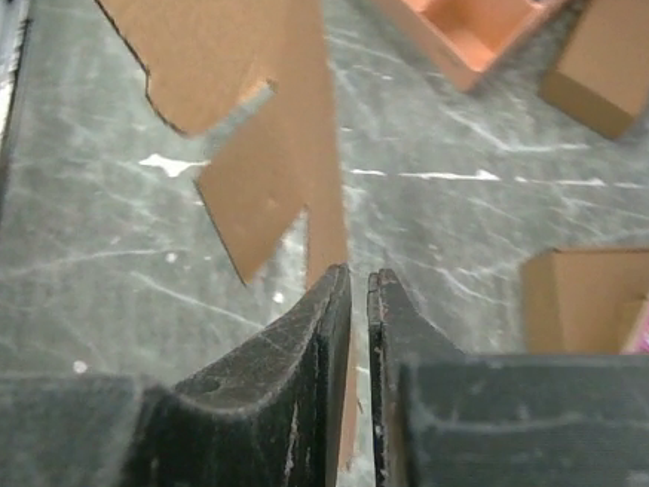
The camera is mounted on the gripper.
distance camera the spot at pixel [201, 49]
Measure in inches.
The camera is 5.7in from the spot at pixel [201, 49].

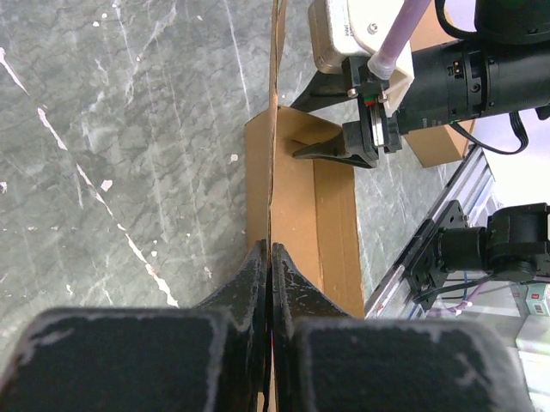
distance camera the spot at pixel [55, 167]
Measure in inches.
The camera is 8.7in from the spot at pixel [55, 167].

